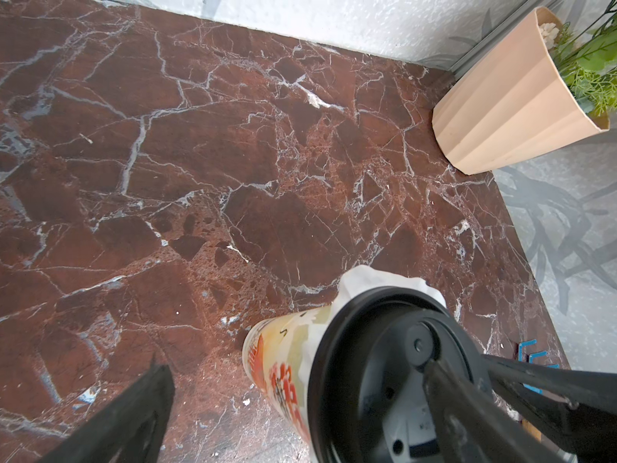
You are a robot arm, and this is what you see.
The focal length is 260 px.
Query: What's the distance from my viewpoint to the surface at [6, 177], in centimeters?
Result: The surface at [6, 177] sits about 19.7 cm away.
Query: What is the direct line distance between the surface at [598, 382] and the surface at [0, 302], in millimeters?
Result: ~366 mm
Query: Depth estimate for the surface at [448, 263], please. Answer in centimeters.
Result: The depth is 44.0 cm.
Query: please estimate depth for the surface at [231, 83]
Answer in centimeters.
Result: It's roughly 32.2 cm from the lens.
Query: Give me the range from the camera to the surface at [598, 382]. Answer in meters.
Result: The camera is 0.130 m from the surface at [598, 382].
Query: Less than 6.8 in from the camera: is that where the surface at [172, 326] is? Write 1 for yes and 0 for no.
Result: 0
